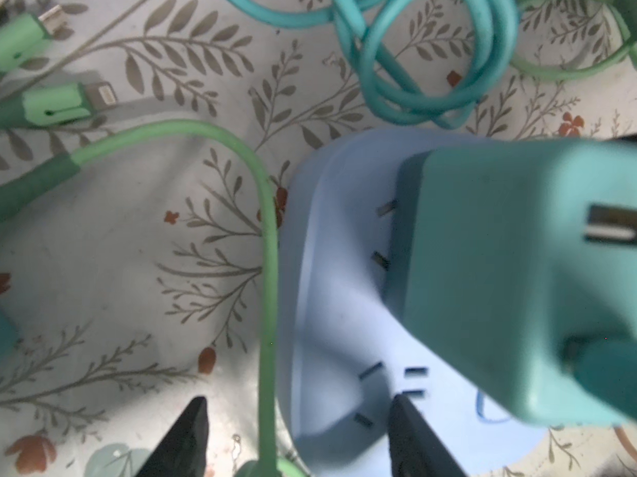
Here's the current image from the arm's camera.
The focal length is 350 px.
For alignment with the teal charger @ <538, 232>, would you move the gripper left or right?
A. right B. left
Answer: A
